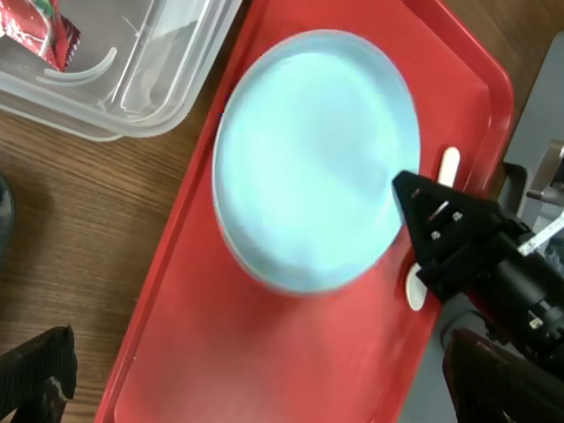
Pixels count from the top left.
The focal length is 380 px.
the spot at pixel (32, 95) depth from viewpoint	185 mm
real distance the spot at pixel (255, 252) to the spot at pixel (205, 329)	66 mm
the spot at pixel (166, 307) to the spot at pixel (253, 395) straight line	113 mm
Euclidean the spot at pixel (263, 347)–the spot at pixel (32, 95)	231 mm
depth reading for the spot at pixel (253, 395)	304 mm
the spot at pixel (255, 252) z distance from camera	276 mm
